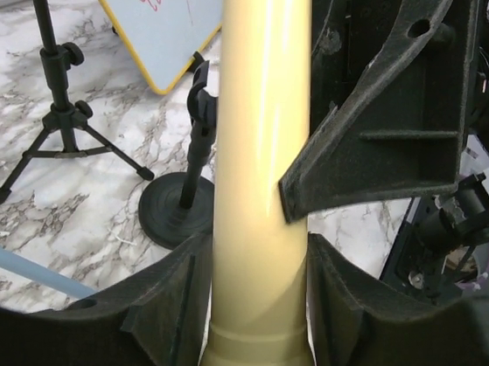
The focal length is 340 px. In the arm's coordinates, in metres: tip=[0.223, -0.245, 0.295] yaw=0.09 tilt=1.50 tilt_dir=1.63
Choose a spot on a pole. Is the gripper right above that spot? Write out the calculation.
Pole: at (256, 360)
Where the gripper would land: (258, 241)
Offset right in the image ≈ -0.003 m
Offset up in the image ≈ -0.050 m
Image right, in the arm's axes = (cos(yaw), sin(yaw)) = (cos(0.09), sin(0.09)) = (0.996, 0.090)
Image up, in the arm's axes = (-sin(yaw), cos(yaw)) = (-0.090, 0.996)
Move = offset right × image right + offset up × image up = -0.003 × (0.996, 0.090) + (-0.050) × (-0.090, 0.996) = (0.002, -0.050) m
Goal = tip + move = (0.223, -0.245) + (0.002, -0.050) = (0.225, -0.295) m
Distance to move = √(0.002² + (-0.050)²) = 0.050 m
Lined up (within 0.02 m)? 0.050 ≥ 0.02, so no
